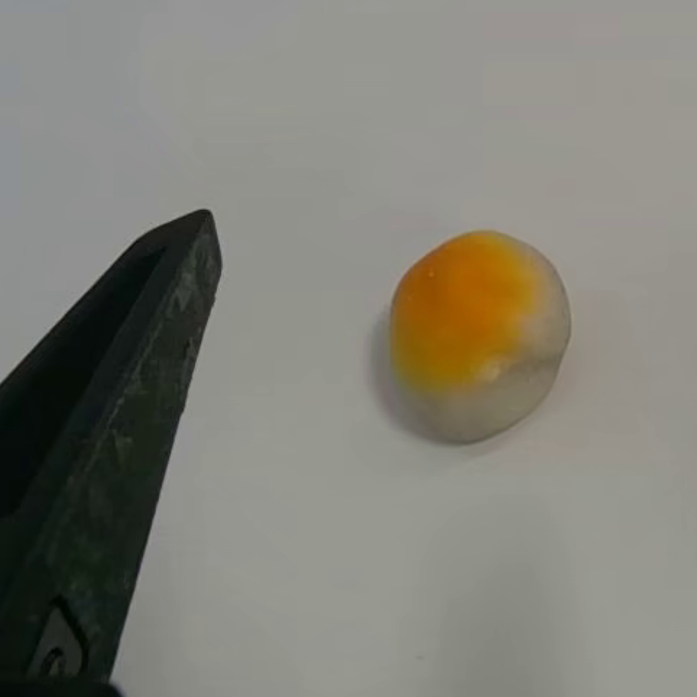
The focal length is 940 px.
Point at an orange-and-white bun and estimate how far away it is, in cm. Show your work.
Location: (479, 326)
Endpoints: (395, 375), (565, 291)
Span in pixels = sqrt((565 - 395)**2 + (375 - 291)**2) = 190 px
Actual span ~ 5.7 cm
Depth = focal length * actual span / span in pixels = 940 * 5.7 / 190 = 28.2 cm
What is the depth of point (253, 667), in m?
0.266
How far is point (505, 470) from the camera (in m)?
0.285
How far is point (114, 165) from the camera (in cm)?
40.9
